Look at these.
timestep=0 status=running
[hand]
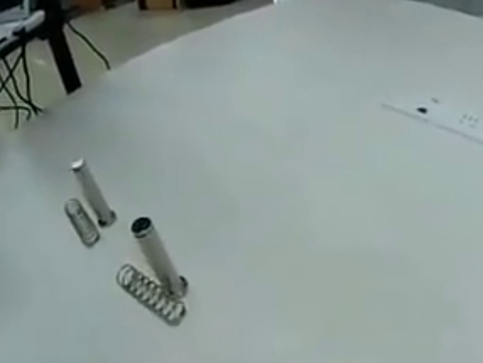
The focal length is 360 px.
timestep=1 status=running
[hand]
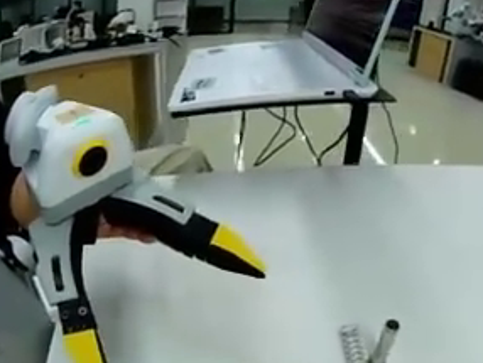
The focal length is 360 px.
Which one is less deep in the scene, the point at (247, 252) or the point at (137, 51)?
the point at (247, 252)
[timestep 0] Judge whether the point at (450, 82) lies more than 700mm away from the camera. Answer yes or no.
no
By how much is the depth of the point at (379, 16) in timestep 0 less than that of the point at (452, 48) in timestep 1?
3452mm
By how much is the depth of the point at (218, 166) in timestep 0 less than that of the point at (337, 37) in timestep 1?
219mm
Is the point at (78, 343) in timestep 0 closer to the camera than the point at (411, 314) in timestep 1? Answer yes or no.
yes
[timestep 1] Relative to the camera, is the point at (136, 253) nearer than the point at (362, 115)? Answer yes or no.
yes
